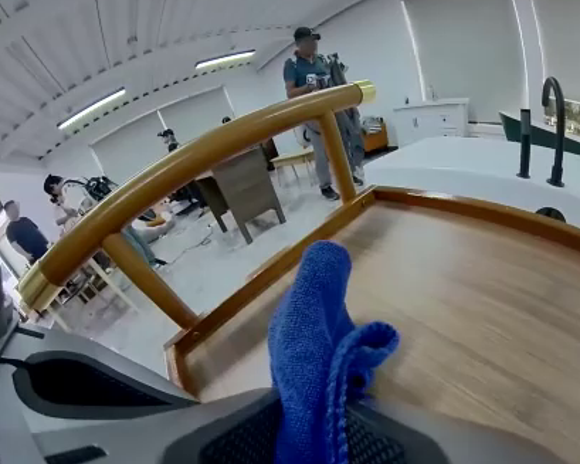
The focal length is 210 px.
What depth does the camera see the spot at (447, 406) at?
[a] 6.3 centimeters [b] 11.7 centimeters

[a]

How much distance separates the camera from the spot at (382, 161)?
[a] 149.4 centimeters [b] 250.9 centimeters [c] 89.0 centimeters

[c]

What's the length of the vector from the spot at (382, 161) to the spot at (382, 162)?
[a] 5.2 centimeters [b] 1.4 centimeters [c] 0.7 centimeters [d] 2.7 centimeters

[d]

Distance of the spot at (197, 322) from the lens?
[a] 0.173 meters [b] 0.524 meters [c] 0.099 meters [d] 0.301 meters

[a]

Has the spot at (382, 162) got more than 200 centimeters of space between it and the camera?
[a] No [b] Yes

[a]

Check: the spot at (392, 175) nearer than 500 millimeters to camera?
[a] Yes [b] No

[b]

